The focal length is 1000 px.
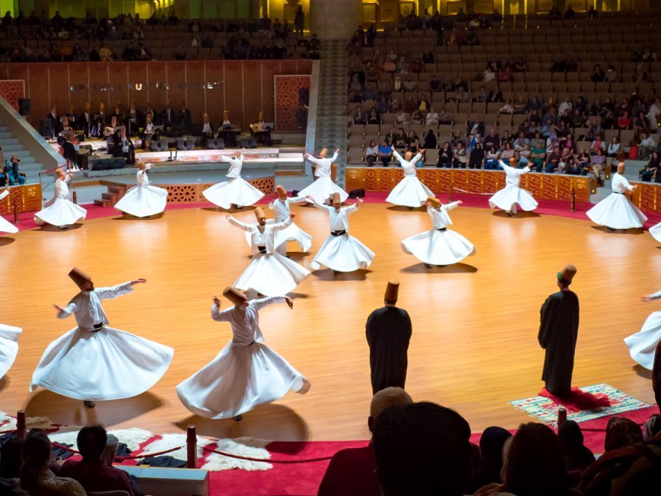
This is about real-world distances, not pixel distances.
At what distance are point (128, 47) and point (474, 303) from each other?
20.6 metres

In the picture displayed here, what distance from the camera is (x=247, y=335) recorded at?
9.12 m

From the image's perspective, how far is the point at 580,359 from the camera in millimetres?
11251

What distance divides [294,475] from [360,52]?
26059 mm

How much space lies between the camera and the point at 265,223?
13.9 meters

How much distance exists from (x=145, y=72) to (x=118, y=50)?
3.62 feet

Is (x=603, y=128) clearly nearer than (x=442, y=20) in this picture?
Yes

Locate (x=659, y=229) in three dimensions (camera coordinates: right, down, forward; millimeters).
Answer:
(5739, -325, 17590)

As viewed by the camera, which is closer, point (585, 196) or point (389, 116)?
point (585, 196)

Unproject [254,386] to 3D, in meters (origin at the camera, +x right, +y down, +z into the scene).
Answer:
(-0.70, 1.27, 9.16)

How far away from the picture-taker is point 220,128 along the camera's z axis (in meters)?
30.8

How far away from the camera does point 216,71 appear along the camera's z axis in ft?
108

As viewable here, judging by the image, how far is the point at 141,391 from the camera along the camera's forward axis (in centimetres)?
963

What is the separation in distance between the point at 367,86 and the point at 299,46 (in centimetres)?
382

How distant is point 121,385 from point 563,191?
16.2 m

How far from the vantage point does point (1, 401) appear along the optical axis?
9.90 metres

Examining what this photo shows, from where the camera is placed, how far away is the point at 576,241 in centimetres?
1844

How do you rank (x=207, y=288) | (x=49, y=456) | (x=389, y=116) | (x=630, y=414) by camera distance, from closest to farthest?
(x=49, y=456), (x=630, y=414), (x=207, y=288), (x=389, y=116)

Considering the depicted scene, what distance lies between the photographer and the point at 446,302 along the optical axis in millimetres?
13823

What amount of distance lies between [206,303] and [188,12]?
27.3m

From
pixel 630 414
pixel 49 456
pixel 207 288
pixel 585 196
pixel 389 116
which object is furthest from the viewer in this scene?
pixel 389 116

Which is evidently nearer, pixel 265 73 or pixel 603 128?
pixel 603 128

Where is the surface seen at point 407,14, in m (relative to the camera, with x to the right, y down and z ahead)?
(2.99, -9.09, 39.12)
